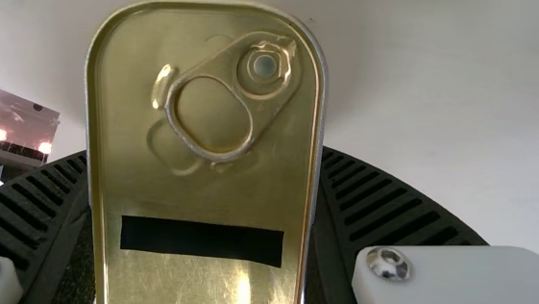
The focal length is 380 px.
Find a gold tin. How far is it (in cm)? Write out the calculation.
Location: (211, 186)
Opposite edges: (89, 179), (318, 179)
Apparent size = 318 - 89 = 229 px
Actual size ≈ 5.7 cm
Distance from the camera = focal length * actual size / apparent size = 380 * 5.7 / 229 = 9.5 cm
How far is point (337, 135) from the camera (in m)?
0.159
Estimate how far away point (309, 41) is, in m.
0.088
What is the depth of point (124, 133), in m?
0.094
